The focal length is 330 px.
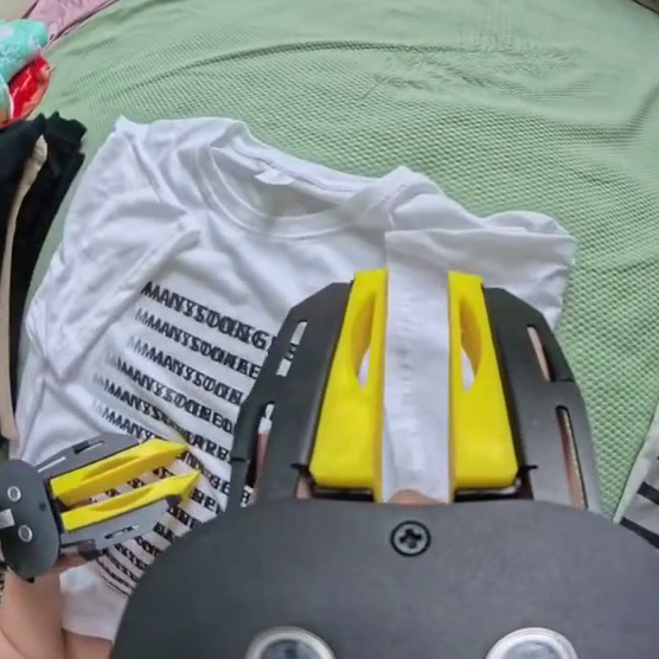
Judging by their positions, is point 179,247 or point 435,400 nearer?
point 435,400

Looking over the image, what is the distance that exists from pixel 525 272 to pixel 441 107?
20.2 centimetres

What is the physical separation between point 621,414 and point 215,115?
0.506 meters

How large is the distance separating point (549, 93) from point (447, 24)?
195 mm

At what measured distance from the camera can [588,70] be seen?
0.929ft

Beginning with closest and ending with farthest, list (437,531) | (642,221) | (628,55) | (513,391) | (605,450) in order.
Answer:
(437,531)
(513,391)
(605,450)
(642,221)
(628,55)

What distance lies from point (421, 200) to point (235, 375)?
0.207 metres

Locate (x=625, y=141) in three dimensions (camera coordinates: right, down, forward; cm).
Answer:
(35.6, -23.2, 25.1)

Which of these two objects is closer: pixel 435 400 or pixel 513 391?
pixel 513 391

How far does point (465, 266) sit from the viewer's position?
0.246 meters

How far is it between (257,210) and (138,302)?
0.141 m

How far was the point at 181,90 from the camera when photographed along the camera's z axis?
335 mm

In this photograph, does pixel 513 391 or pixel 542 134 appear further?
pixel 542 134

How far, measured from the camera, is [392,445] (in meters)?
0.230

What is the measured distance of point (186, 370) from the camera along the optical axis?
274mm

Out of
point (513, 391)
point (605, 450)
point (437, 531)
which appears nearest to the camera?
point (437, 531)

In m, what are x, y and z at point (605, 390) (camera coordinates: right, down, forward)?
(0.222, 0.059, 0.208)

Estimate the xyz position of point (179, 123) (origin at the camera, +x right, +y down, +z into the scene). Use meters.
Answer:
(-0.179, -0.212, 0.310)

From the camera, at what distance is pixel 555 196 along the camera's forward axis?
247mm

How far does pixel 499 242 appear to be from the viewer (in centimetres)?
24.0

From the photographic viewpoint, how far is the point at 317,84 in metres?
0.311

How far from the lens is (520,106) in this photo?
0.274m

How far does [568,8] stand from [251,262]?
2.439ft
